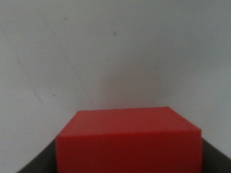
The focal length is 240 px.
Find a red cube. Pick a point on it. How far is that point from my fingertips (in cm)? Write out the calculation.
Where the fingertips would meet: pixel (128, 146), depth ≈ 11.9 cm
Red cube: pixel (128, 145), depth ≈ 9.4 cm
Ahead = object depth - fingertip depth = 9.4 - 11.9 = -2.5 cm
Right of the fingertips ≈ -0.1 cm
Down from the fingertips ≈ -0.6 cm
Straight-line distance = √(ahead² + right² + down²) = √((-2.5)² + (-0.1)² + (-0.6)²) = 2.6 cm
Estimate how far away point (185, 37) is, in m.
0.143
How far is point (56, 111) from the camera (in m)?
0.138
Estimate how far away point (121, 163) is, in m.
0.094
